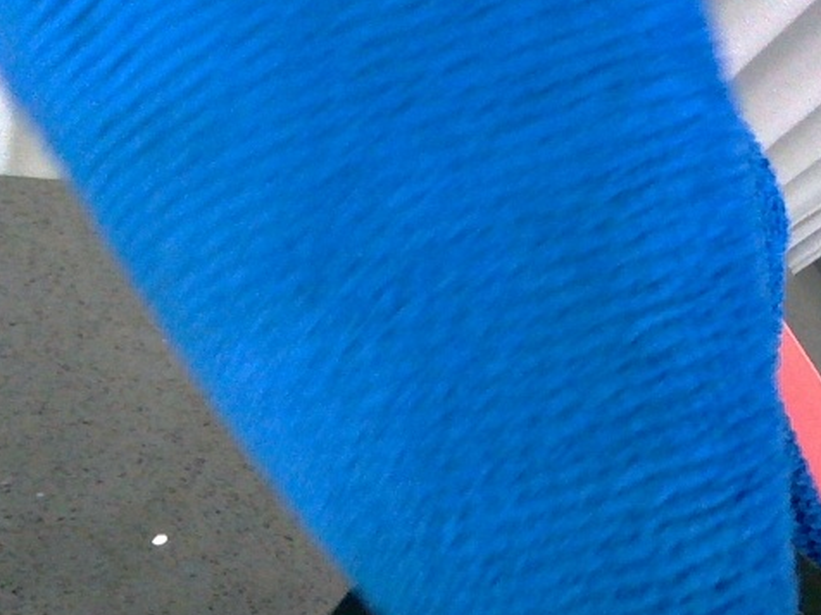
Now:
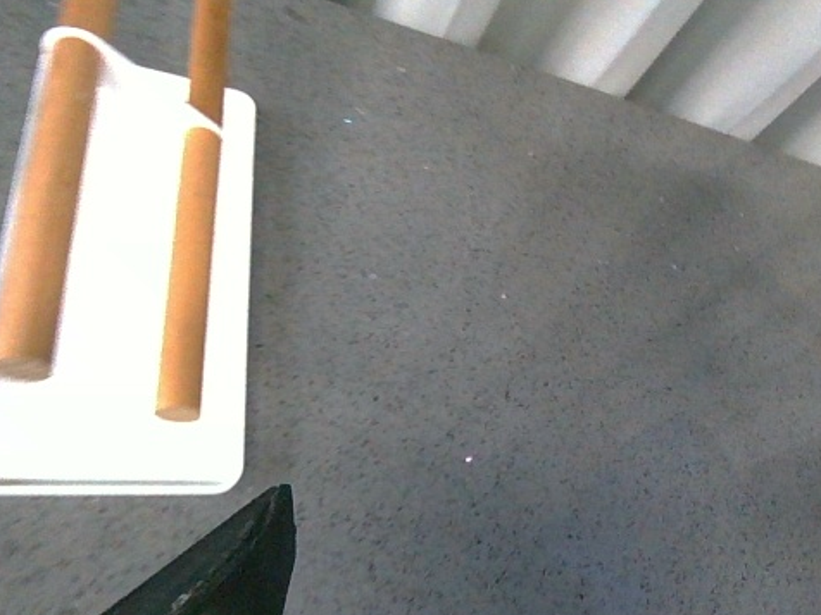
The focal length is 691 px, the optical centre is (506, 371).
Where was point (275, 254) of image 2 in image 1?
out of view
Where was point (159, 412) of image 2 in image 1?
out of view
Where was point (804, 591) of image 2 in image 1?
out of view
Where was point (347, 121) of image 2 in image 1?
out of view
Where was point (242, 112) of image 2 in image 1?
out of view
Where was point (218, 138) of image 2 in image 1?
out of view
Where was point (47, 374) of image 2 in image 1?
out of view
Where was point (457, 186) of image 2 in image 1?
out of view
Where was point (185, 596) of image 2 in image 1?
on the gripper
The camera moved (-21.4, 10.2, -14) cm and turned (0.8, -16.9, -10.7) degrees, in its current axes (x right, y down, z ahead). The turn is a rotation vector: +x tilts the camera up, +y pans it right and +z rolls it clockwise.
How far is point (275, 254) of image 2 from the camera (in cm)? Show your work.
Same point in image 1: out of view, so can't triangulate
Depth by eye ≈ 38.8 cm
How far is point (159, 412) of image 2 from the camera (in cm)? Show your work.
Same point in image 1: out of view, so can't triangulate
Depth by eye ≈ 22.2 cm
